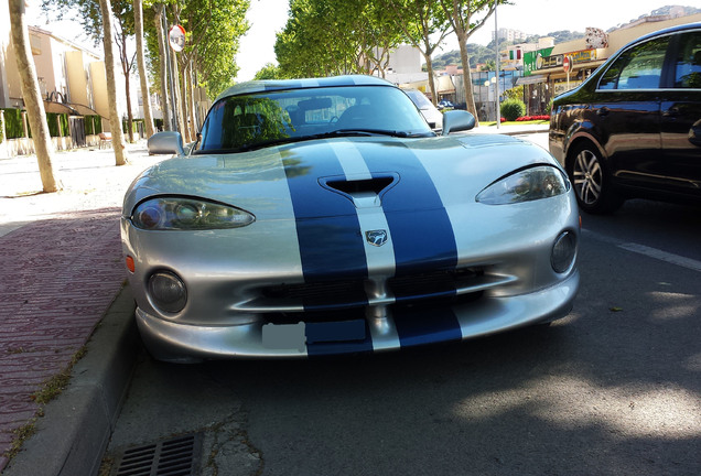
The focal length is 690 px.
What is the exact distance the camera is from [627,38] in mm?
43531

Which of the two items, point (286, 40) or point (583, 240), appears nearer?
point (583, 240)

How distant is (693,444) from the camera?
7.64 feet

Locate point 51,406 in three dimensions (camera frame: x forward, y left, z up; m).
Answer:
(2.63, 1.15, -0.64)

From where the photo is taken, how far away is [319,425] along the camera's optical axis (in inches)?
105

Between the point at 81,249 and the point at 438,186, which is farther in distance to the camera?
the point at 81,249

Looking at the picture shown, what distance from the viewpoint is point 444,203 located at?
2967 millimetres

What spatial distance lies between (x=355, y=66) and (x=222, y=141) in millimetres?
54770

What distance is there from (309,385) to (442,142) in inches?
59.6

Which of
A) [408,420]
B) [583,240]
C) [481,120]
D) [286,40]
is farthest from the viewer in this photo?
[286,40]

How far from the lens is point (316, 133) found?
4102 millimetres

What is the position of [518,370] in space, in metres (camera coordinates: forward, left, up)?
(3.07, -0.75, -0.59)

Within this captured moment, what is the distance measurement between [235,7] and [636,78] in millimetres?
38232

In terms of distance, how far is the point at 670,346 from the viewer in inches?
127

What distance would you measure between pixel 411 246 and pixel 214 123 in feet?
7.14

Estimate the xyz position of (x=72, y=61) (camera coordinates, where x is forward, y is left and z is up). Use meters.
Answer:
(50.00, 20.28, 12.89)

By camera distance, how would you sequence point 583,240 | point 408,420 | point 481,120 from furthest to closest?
point 481,120 → point 583,240 → point 408,420

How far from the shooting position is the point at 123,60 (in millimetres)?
42938

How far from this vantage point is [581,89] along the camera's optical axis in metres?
6.61

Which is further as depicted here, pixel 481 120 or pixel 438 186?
pixel 481 120

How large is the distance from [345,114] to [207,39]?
43.7 metres

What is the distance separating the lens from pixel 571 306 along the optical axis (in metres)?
3.12

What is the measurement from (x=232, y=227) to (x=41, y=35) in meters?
47.5
